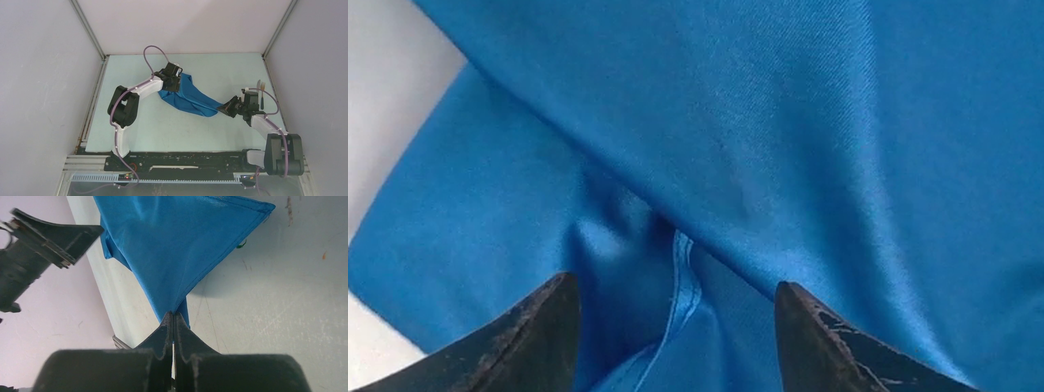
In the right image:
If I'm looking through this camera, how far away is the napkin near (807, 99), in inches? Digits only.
6.8
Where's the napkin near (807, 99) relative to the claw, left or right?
right
